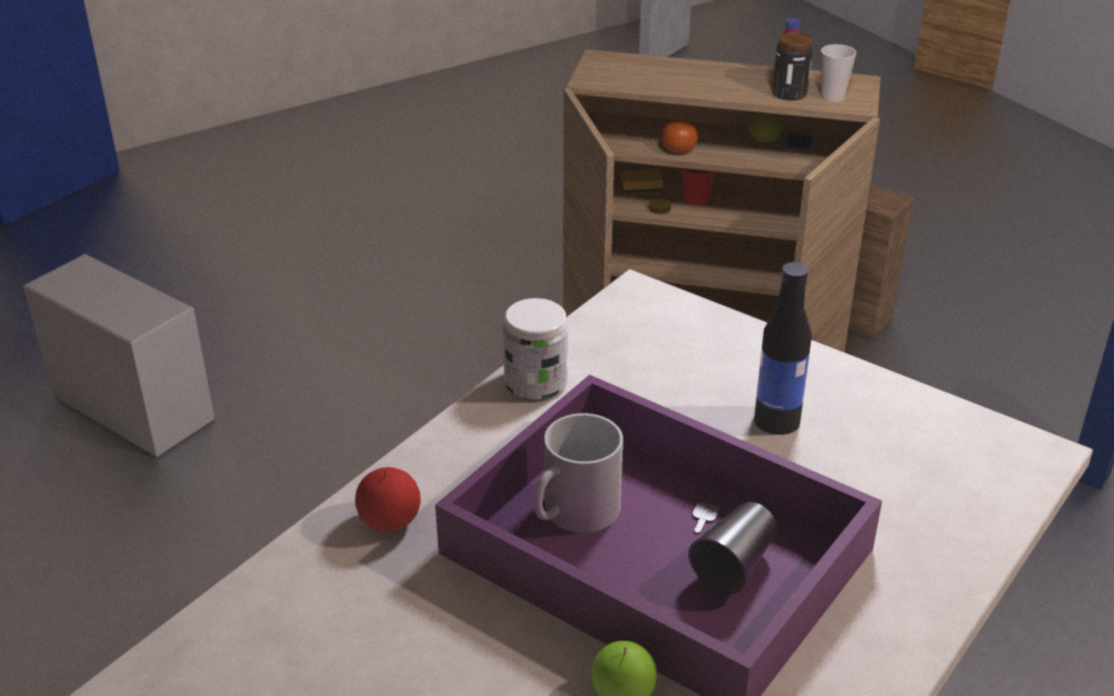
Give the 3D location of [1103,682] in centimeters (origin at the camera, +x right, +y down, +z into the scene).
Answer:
(102.4, 62.7, 254.4)

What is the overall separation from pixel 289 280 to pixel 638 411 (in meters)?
2.18

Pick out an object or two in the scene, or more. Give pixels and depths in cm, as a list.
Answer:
- cup (741, 539): 147.3 cm
- jar (535, 349): 173.2 cm

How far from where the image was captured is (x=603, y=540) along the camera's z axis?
5.145ft

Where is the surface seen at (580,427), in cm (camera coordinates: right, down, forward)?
(2.7, 9.4, 159.8)

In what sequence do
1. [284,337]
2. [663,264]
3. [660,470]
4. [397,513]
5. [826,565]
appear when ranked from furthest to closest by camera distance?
1. [284,337]
2. [663,264]
3. [660,470]
4. [397,513]
5. [826,565]

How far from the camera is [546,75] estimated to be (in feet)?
15.56

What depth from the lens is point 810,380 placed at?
1822 millimetres

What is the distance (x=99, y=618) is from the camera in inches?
105.34

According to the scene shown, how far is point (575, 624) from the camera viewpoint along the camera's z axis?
1460mm

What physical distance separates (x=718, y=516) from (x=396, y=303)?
2097mm

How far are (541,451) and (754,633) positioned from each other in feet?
1.15

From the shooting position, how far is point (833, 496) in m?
1.54

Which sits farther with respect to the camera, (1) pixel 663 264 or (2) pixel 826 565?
(1) pixel 663 264

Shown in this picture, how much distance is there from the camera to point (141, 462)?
120.39 inches

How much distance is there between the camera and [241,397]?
3.25m

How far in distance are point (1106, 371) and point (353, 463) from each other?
5.363 ft

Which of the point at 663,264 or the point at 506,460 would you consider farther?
the point at 663,264
